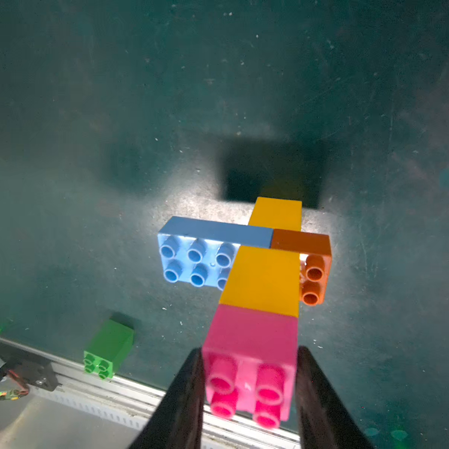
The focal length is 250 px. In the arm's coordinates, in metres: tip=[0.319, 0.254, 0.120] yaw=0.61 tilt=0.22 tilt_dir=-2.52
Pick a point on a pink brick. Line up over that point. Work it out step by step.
Pink brick: pixel (247, 373)
Going straight down, the gripper lands at: (243, 365)
Gap right in the image: about 0.003 m
Gap up in the image: about 0.005 m (as if seen from straight overhead; perspective puts the point's pixel below the landing spot)
Image right, in the arm's axes = (cos(yaw), sin(yaw)) = (cos(0.61), sin(0.61)) = (0.820, 0.573)
Image up, in the arm's axes = (-sin(yaw), cos(yaw)) = (-0.573, 0.820)
Move = gap right * image right + gap up * image up = 0.003 * (0.820, 0.573) + 0.005 * (-0.573, 0.820) = (0.000, 0.006) m
Goal = tip + move = (0.319, 0.254) + (0.000, 0.006) = (0.319, 0.260) m
Distance to move = sqrt(0.000^2 + 0.006^2) = 0.006 m
Lined up before the move (within 0.02 m)? 0.006 < 0.02, so yes
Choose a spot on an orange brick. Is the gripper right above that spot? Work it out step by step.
Orange brick: pixel (314, 268)
Going straight down, the gripper lands at: (243, 365)
Gap right in the image: about 0.027 m
Gap up in the image: about 0.008 m
Image right, in the arm's axes = (cos(yaw), sin(yaw)) = (cos(0.61), sin(0.61)) = (0.820, 0.573)
Image up, in the arm's axes = (-sin(yaw), cos(yaw)) = (-0.573, 0.820)
Move = gap right * image right + gap up * image up = 0.027 * (0.820, 0.573) + 0.008 * (-0.573, 0.820) = (0.018, 0.022) m
Goal = tip + move = (0.319, 0.254) + (0.018, 0.022) = (0.337, 0.276) m
Distance to move = sqrt(0.018^2 + 0.022^2) = 0.028 m
Lined up (within 0.02 m)? 0.028 >= 0.02, so no
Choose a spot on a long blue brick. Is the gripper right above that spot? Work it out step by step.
Long blue brick: pixel (198, 256)
Going straight down, the gripper lands at: (243, 365)
Gap right in the image: about -0.037 m
Gap up in the image: about 0.008 m
Image right, in the arm's axes = (cos(yaw), sin(yaw)) = (cos(0.61), sin(0.61)) = (0.820, 0.573)
Image up, in the arm's axes = (-sin(yaw), cos(yaw)) = (-0.573, 0.820)
Move = gap right * image right + gap up * image up = -0.037 * (0.820, 0.573) + 0.008 * (-0.573, 0.820) = (-0.035, -0.015) m
Goal = tip + move = (0.319, 0.254) + (-0.035, -0.015) = (0.284, 0.239) m
Distance to move = sqrt((-0.035)^2 + (-0.015)^2) = 0.038 m
Lined up (within 0.02 m)? 0.038 >= 0.02, so no
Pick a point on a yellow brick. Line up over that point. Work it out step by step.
Yellow brick: pixel (260, 280)
Going straight down, the gripper lands at: (243, 365)
Gap right in the image: about 0.002 m
Gap up in the image: about 0.015 m
Image right, in the arm's axes = (cos(yaw), sin(yaw)) = (cos(0.61), sin(0.61)) = (0.820, 0.573)
Image up, in the arm's axes = (-sin(yaw), cos(yaw)) = (-0.573, 0.820)
Move = gap right * image right + gap up * image up = 0.002 * (0.820, 0.573) + 0.015 * (-0.573, 0.820) = (-0.007, 0.013) m
Goal = tip + move = (0.319, 0.254) + (-0.007, 0.013) = (0.312, 0.267) m
Distance to move = sqrt((-0.007)^2 + 0.013^2) = 0.015 m
Lined up before the move (within 0.02 m)? 0.015 < 0.02, so yes
